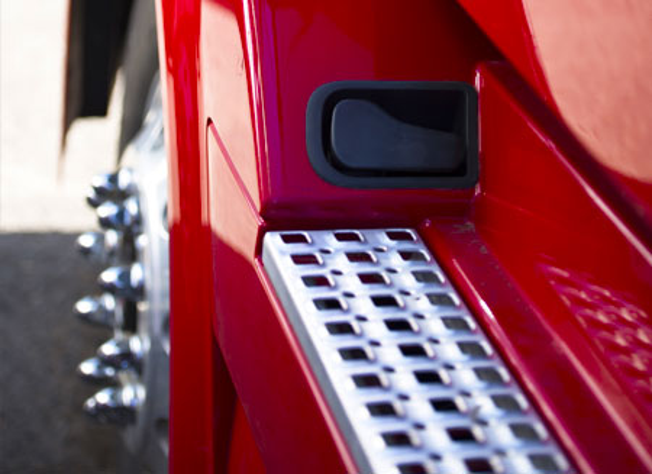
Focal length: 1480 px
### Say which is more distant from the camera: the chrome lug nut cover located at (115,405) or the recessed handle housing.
The chrome lug nut cover.

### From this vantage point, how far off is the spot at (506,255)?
1.153 meters.

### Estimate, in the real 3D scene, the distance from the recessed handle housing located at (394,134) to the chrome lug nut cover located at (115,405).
0.607 meters.

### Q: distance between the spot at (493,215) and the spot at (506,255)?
0.046 meters.

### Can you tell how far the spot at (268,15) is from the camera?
1.214 meters.

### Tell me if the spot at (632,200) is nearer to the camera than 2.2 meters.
Yep.

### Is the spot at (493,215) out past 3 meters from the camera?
Nope.

